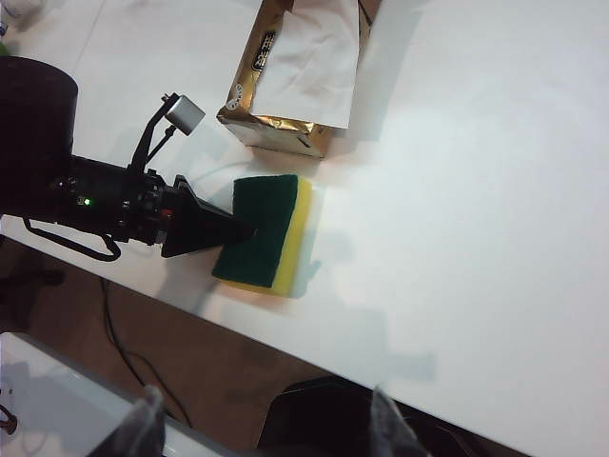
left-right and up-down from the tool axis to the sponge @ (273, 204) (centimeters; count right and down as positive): (-2.9, 10.1)
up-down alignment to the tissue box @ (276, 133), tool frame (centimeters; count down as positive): 4.8
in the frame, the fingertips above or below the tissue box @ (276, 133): below
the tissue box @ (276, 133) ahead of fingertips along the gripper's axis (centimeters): 30.8
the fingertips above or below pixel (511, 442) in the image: above
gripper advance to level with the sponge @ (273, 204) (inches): 10.8
